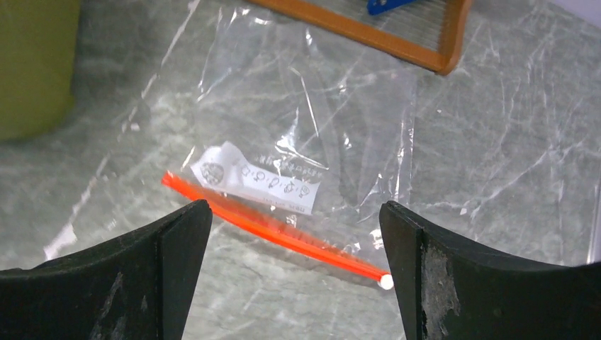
Of pixel (292,267) and pixel (428,134), which is a longer way from the camera?
Answer:
pixel (428,134)
Check whether pixel (183,150) lies at a greater depth than pixel (560,91). True or false?
Answer:
false
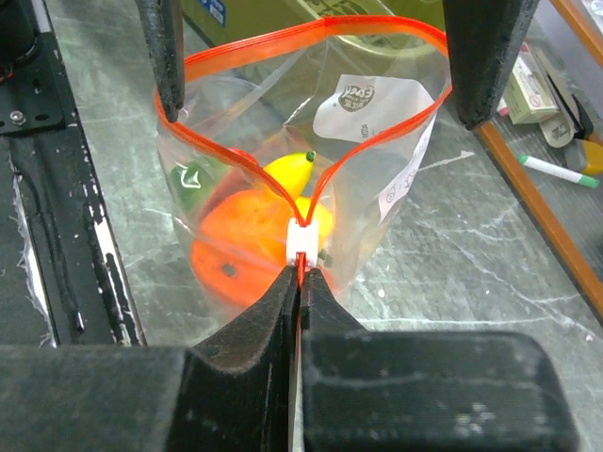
Of pixel (89,128) and pixel (479,162), which is a longer way from the camera?
Answer:
pixel (479,162)
Check whether pixel (594,381) lies at a greater depth than pixel (524,123). True or false?
Answer:
false
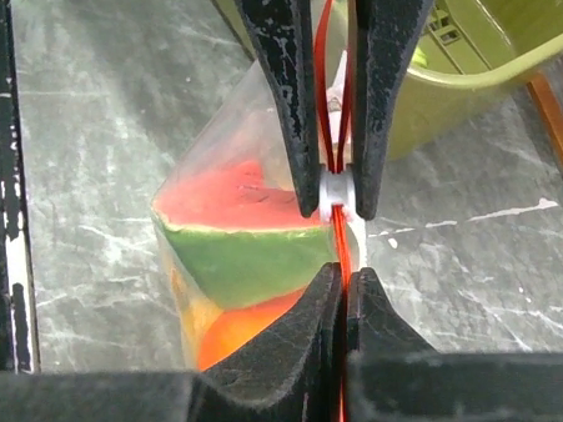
Of pixel (542,99) and pixel (262,196), which is a longer way from the camera?
Answer:
pixel (542,99)
Check whether pixel (543,140) lies at a greater depth than pixel (320,352). True or false?
Answer:
true
